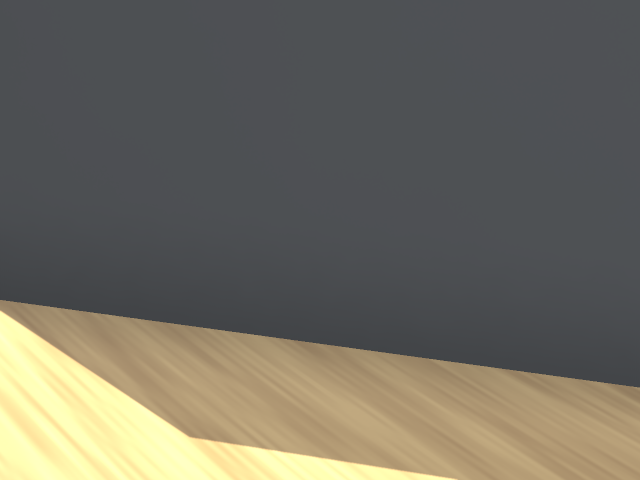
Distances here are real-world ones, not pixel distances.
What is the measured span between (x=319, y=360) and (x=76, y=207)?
9.3 centimetres

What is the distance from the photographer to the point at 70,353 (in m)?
0.456

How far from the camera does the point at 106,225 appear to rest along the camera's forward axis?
18.86 inches

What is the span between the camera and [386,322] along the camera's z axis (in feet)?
1.511

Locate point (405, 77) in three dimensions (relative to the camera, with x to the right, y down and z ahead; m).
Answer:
(0.025, -0.047, 0.437)

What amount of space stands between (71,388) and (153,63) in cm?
10.1

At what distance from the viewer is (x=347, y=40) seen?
439 millimetres

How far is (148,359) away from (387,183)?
0.289 ft

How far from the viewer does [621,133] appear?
16.67 inches

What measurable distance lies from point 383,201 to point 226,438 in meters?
0.090

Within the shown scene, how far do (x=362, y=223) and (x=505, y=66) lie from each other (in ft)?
0.211

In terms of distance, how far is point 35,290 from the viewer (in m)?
0.494

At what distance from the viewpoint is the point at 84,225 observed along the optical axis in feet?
1.579

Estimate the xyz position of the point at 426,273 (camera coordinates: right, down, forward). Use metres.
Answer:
(0.032, 0.010, 0.452)

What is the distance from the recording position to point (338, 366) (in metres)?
0.452

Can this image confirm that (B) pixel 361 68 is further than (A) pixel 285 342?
No

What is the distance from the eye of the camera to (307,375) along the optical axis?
1.460 feet

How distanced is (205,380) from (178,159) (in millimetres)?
71

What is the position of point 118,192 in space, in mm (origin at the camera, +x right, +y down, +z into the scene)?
(-63, -15, 474)
